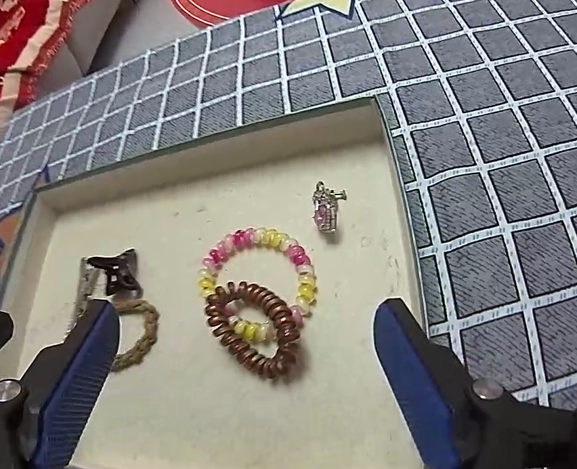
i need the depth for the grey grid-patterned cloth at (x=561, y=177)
20.4 cm

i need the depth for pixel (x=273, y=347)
21.2 cm

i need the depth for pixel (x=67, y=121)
41.9 cm

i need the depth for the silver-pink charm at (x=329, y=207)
23.3 cm

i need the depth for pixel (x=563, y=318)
17.2 cm

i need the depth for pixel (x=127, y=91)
39.9 cm

